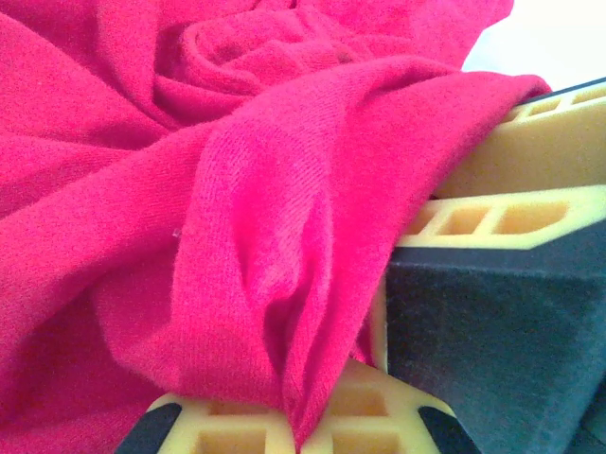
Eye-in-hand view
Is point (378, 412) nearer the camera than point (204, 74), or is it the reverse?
point (378, 412)

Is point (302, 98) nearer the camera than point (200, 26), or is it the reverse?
point (302, 98)

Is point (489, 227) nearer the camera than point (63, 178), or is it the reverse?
point (489, 227)

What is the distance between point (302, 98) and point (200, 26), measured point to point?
roughly 3.1in

